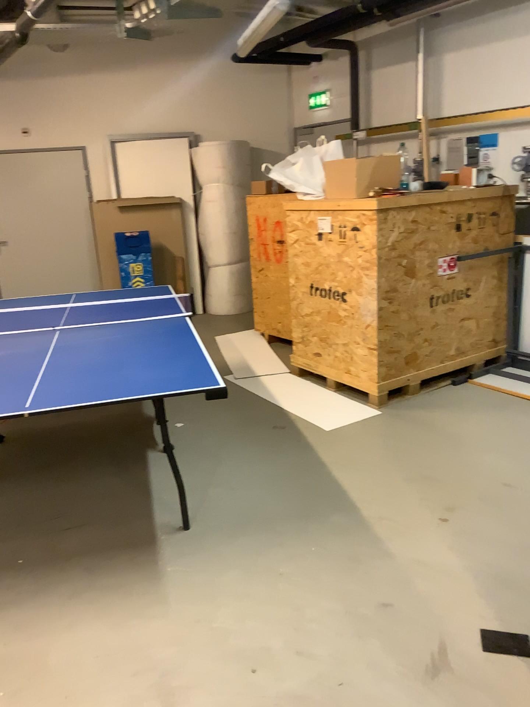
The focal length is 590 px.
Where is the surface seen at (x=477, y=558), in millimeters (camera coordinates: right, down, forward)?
(863, 856, 2367)

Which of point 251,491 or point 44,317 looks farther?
point 44,317

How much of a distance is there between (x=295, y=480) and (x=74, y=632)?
1.34 metres

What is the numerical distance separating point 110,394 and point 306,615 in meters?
1.10

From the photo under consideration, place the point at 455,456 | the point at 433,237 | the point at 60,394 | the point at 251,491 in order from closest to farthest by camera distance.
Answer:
the point at 60,394
the point at 251,491
the point at 455,456
the point at 433,237

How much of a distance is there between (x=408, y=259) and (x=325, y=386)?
1.13 m

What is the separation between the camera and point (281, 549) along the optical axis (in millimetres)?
2518

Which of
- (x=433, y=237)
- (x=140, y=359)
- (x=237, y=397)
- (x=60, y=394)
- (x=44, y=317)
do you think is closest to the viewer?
(x=60, y=394)

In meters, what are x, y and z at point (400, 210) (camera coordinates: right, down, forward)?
(0.88, -0.88, 3.79)

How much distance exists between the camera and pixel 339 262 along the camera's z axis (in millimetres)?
4020

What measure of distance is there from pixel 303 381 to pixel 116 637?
8.97ft

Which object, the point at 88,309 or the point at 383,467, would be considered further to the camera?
the point at 88,309

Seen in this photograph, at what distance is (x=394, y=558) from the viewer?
2406mm

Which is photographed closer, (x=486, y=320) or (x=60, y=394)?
(x=60, y=394)

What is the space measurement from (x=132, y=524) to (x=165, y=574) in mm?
441

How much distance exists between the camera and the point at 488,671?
1.84 m

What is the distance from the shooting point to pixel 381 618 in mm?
2084

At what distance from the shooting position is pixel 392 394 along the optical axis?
419cm

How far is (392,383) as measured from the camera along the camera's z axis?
4059mm

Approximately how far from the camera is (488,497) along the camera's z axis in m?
2.81

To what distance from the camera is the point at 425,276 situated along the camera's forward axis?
13.3 ft

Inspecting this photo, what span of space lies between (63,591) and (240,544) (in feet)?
2.43

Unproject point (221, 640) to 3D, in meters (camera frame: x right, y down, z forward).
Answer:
(-0.15, 1.02, 2.03)
